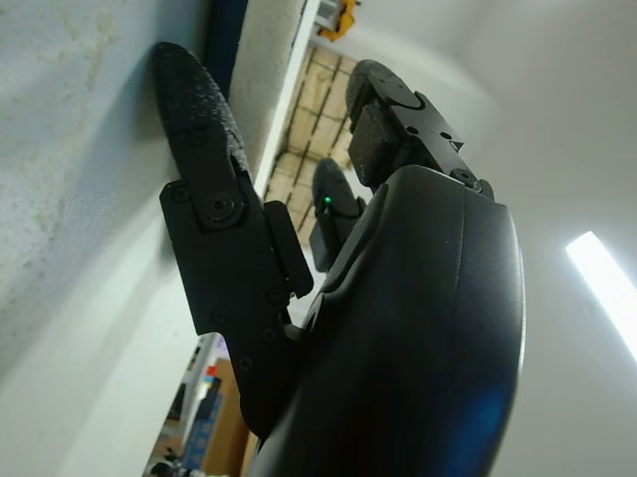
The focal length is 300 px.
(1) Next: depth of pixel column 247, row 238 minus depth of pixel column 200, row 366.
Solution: My estimate is -103.2 cm.
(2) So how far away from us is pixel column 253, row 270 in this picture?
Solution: Maybe 7.4 cm.
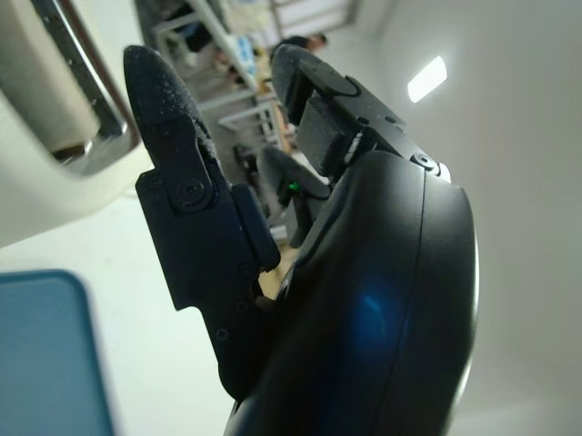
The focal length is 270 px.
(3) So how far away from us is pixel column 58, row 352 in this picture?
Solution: Maybe 26.0 cm.
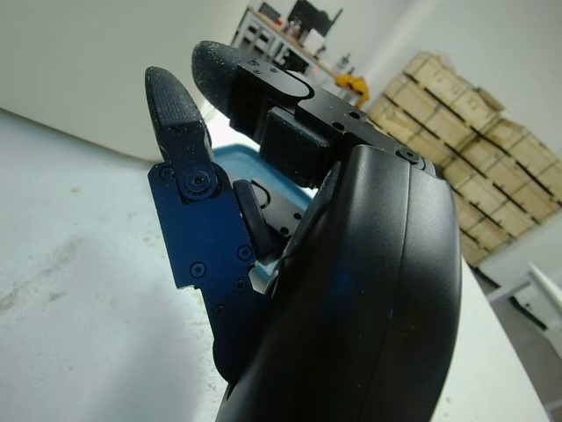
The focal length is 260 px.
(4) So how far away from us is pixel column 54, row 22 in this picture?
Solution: Maybe 17.2 cm.
